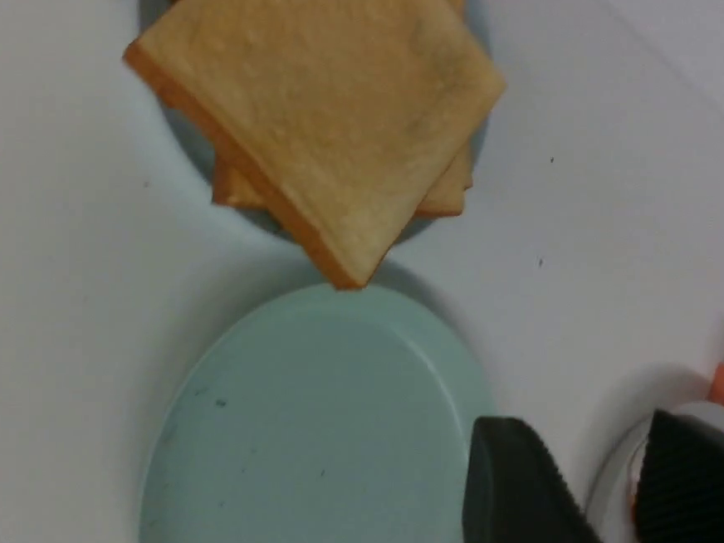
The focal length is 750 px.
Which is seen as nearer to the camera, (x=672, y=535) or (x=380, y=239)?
(x=672, y=535)

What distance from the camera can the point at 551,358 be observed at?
1.440ft

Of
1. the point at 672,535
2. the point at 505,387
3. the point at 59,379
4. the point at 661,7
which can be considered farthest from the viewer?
the point at 661,7

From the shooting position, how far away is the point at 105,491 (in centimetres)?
28.1

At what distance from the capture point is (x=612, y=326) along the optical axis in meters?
0.474

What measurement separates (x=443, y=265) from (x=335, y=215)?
0.413 ft

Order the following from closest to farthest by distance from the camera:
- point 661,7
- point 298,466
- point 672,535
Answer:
1. point 672,535
2. point 298,466
3. point 661,7

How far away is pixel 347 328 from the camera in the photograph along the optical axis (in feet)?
1.154

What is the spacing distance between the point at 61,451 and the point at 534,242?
28.1 centimetres

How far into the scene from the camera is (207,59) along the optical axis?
0.259 m

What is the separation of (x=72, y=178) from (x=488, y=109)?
0.568ft

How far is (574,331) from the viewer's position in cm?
45.3

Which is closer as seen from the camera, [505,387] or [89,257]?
[89,257]

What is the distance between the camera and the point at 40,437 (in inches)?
10.57

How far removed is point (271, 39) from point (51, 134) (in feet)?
0.301

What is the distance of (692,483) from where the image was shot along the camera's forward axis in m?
0.105

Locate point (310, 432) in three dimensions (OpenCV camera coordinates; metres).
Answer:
(-0.023, 0.073, 0.335)

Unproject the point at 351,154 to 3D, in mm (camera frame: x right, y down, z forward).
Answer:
(-4, -45, 290)

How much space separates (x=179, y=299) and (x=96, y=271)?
36mm

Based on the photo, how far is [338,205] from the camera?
11.19 inches

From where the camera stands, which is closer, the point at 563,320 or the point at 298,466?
the point at 298,466

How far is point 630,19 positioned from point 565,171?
112mm

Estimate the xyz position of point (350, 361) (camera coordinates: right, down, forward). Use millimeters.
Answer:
(-5, 42, 352)
